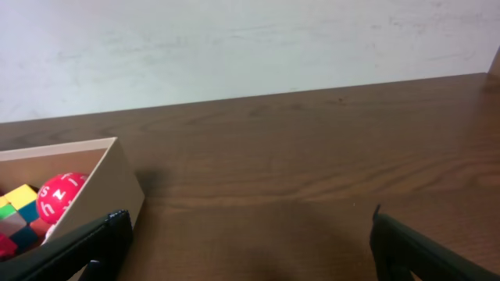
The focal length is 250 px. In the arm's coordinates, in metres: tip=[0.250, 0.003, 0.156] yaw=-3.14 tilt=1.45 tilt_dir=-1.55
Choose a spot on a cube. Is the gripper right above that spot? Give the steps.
Cube: at (21, 196)
Where the gripper would land: below the picture
Offset right in the picture: about -0.299 m
Offset up in the picture: about 0.161 m
Picture right, in the arm's axes = (cos(yaw), sin(yaw)) = (cos(-3.14), sin(-3.14)) = (-1.000, -0.002)
Picture up, in the arm's axes = (-sin(yaw), cos(yaw)) = (0.002, -1.000)
Move = offset right * picture right + offset up * picture up = -0.299 * (-1.000, -0.002) + 0.161 * (0.002, -1.000) = (0.299, -0.160) m
Target = tip + move = (0.250, 0.003) + (0.299, -0.160) = (0.549, -0.157) m
Length of the move = sqrt(0.299^2 + (-0.160)^2) = 0.339 m
Lined up (within 0.02 m)? 0.339 >= 0.02, so no
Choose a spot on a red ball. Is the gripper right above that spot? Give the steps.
Red ball: at (59, 190)
Where the gripper would land: below the picture
Offset right in the picture: about -0.227 m
Offset up in the picture: about 0.145 m
Picture right, in the arm's axes = (cos(yaw), sin(yaw)) = (cos(-3.14), sin(-3.14)) = (-1.000, -0.002)
Picture up, in the arm's axes = (-sin(yaw), cos(yaw)) = (0.002, -1.000)
Move = offset right * picture right + offset up * picture up = -0.227 * (-1.000, -0.002) + 0.145 * (0.002, -1.000) = (0.227, -0.145) m
Target = tip + move = (0.250, 0.003) + (0.227, -0.145) = (0.477, -0.142) m
Length of the move = sqrt(0.227^2 + (-0.145)^2) = 0.269 m
Lined up (within 0.02 m)? 0.269 >= 0.02, so no
